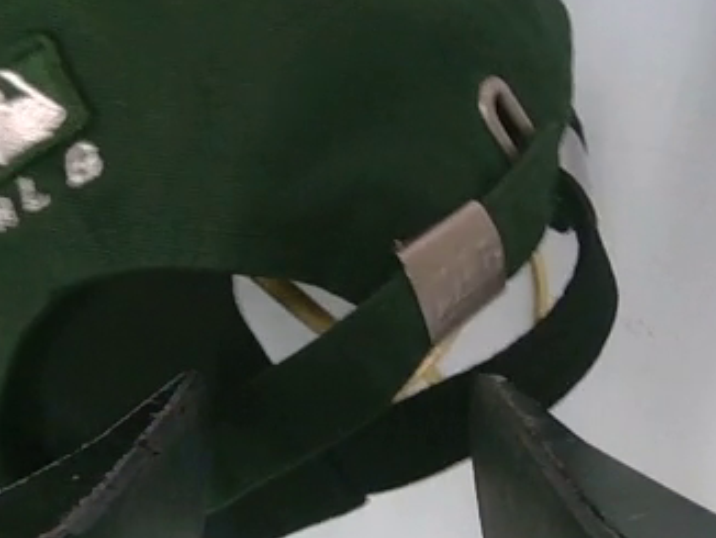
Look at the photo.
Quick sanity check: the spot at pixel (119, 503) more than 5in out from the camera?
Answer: No
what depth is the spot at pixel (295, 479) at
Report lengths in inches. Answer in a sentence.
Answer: From the viewpoint of this photo, the spot at pixel (295, 479) is 6in away.
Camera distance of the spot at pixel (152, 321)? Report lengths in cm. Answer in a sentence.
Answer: Relative to the camera, the spot at pixel (152, 321) sits at a depth of 15cm.
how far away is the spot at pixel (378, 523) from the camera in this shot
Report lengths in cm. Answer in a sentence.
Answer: Relative to the camera, the spot at pixel (378, 523) sits at a depth of 36cm.
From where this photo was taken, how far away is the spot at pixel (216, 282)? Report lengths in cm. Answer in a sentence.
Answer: The spot at pixel (216, 282) has a depth from the camera of 14cm.
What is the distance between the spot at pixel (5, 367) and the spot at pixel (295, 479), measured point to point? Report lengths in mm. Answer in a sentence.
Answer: The direct distance between the spot at pixel (5, 367) and the spot at pixel (295, 479) works out to 55mm.
